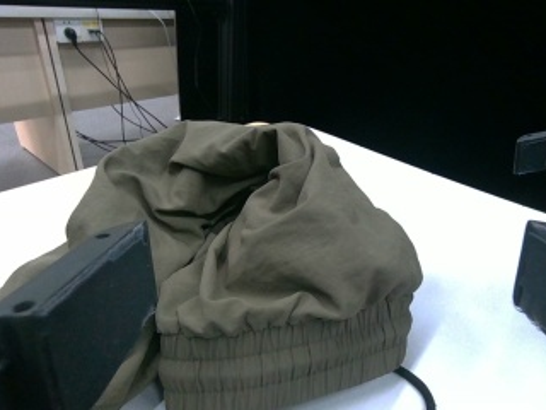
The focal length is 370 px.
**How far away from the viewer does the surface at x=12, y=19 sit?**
The distance between the camera and the surface at x=12, y=19 comes out to 129.4 centimetres.

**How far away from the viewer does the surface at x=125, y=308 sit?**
The distance between the camera and the surface at x=125, y=308 comes out to 7.6 centimetres.

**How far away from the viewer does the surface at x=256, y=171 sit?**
The distance between the camera and the surface at x=256, y=171 comes out to 29.6 centimetres.

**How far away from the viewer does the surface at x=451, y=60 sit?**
The distance between the camera and the surface at x=451, y=60 comes out to 92.1 centimetres.

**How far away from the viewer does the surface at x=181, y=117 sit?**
The distance between the camera and the surface at x=181, y=117 comes out to 157.8 centimetres.

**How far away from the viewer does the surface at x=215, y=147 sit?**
The distance between the camera and the surface at x=215, y=147 comes out to 27.5 centimetres.

